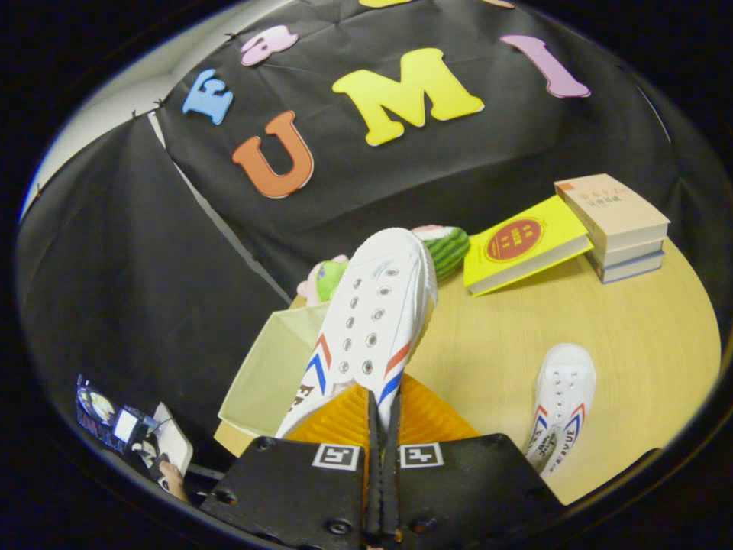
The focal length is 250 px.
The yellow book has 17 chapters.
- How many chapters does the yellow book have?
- The yellow book has 17 chapters.
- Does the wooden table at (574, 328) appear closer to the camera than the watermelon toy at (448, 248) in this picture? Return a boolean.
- true
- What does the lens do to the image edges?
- Fisheye distortion with dark corners
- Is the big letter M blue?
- No, the big letter M is yellow.
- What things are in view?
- There are white shoes, books, a watermelon toy, a pale green box, colourful letters, a black curtain, a table and a gripper.
